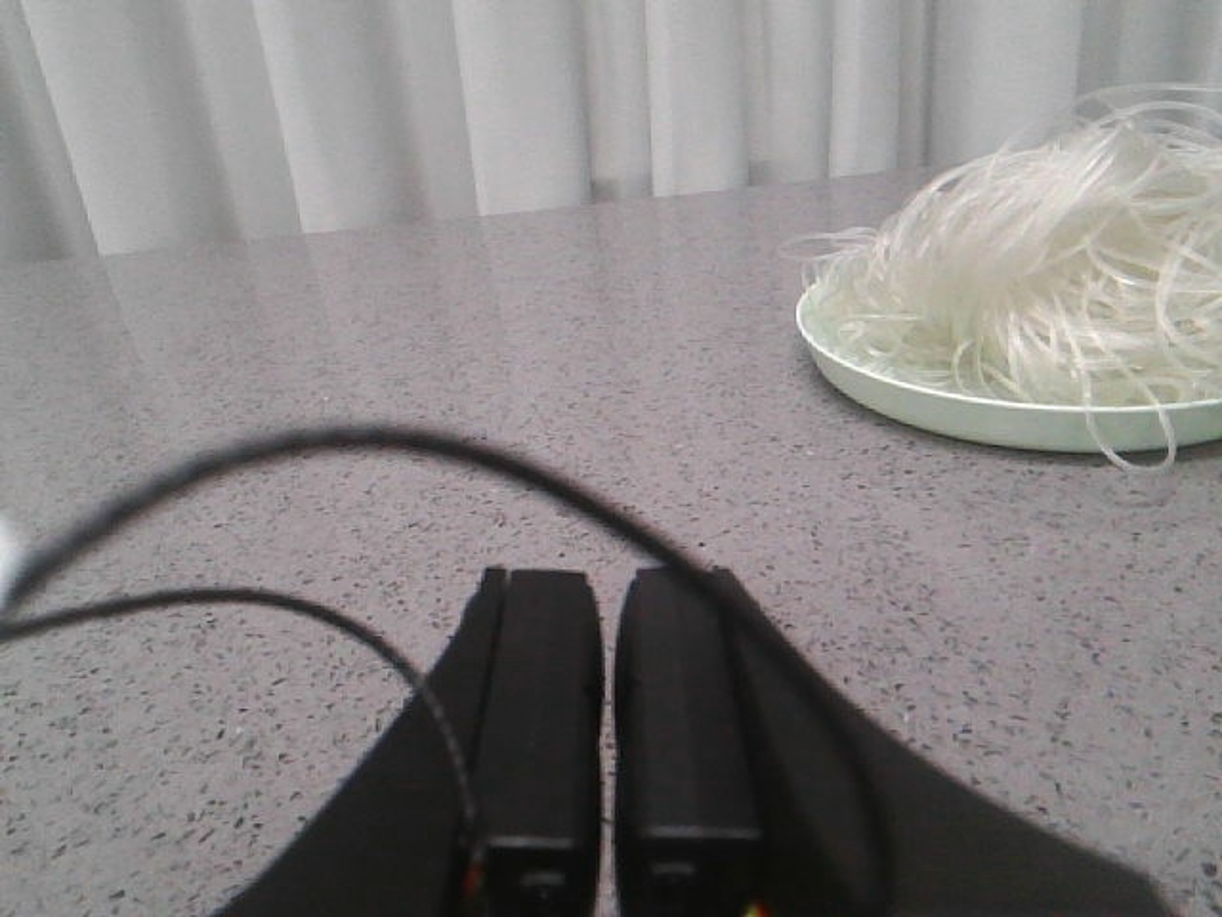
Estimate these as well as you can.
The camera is 15.1 centimetres above the table.
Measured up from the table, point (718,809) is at 8.7 centimetres.
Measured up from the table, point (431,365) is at 0.0 centimetres.
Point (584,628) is 8.8 centimetres above the table.
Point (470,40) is 11.8 centimetres above the table.
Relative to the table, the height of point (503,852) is 9.1 centimetres.
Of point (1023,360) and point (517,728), point (517,728) is higher.
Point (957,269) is 4.8 centimetres above the table.
